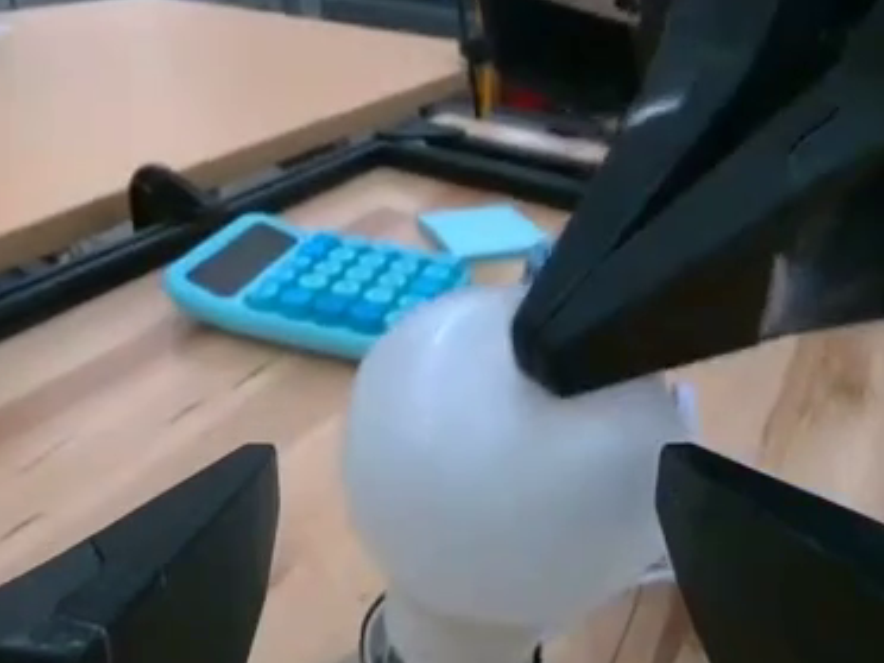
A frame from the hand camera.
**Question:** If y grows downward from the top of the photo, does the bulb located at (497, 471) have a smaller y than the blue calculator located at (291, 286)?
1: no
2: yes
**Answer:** 1

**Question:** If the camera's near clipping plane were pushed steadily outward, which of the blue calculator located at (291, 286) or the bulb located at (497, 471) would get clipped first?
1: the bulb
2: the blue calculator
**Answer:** 1

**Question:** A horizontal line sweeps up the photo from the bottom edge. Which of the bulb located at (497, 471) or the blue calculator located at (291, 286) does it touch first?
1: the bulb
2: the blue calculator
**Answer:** 1

